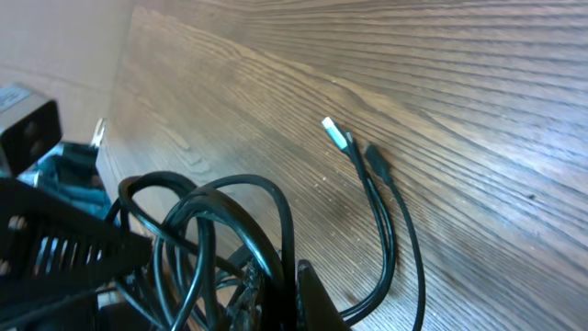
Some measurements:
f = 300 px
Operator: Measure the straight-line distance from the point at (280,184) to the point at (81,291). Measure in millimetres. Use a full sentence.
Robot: Taking depth into account, the point at (280,184) and the point at (81,291) are 189 mm apart.
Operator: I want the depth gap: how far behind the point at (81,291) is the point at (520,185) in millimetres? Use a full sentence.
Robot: Compared with the point at (81,291), the point at (520,185) is farther from the lens by 24 mm.
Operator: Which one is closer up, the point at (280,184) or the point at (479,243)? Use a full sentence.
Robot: Comparing how far the point at (280,184) and the point at (479,243) are from the camera, the nearer is the point at (479,243).
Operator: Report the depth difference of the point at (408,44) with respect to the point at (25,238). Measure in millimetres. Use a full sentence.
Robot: Taking the point at (25,238) as the reference, the point at (408,44) is farther away by 83 mm.
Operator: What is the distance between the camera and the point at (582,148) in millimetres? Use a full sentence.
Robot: The depth at the point at (582,148) is 154 mm.
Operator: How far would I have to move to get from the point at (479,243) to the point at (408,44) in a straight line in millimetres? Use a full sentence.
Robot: The point at (408,44) lies at a distance from the point at (479,243) of about 147 mm.
